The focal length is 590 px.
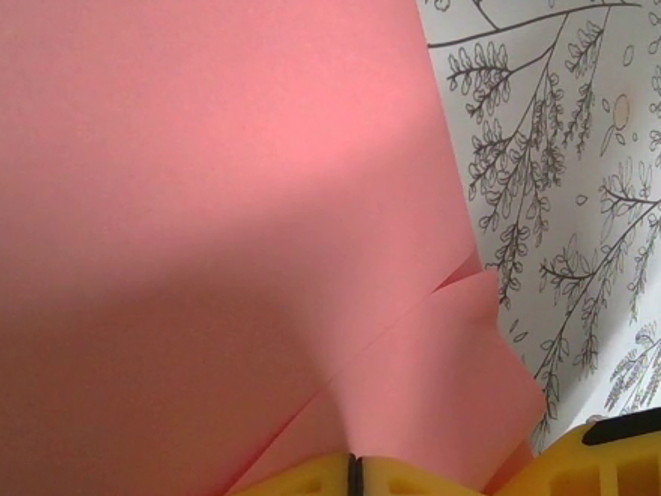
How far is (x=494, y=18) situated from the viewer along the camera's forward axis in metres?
0.11

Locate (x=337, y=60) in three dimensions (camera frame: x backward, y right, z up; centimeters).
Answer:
(-8.3, 0.1, 2.6)

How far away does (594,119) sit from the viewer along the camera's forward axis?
0.14 m

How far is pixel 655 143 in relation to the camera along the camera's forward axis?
0.543ft

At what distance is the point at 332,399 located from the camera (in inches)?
3.54

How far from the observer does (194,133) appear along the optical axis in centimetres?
6.9

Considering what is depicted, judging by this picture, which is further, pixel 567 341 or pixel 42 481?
pixel 567 341

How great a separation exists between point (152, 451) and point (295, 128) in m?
0.04

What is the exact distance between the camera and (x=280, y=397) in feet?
0.27

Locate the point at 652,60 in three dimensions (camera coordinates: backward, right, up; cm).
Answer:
(-15.7, 8.7, 5.0)

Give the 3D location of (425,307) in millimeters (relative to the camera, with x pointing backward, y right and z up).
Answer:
(-102, 17, -10)

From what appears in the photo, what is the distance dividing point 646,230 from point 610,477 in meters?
0.09

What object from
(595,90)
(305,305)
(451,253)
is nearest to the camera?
(305,305)

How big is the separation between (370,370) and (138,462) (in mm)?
39

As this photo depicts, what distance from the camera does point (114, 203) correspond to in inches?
2.51

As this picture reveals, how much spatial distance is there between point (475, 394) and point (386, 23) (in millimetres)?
72

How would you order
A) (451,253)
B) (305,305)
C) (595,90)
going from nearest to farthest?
1. (305,305)
2. (451,253)
3. (595,90)

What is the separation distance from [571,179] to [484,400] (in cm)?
5.5

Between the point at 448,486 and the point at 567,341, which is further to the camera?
the point at 567,341

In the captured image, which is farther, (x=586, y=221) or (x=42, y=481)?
(x=586, y=221)

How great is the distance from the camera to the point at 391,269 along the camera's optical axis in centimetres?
9.5

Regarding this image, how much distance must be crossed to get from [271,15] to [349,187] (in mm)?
26

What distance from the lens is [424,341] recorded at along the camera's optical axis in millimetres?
103
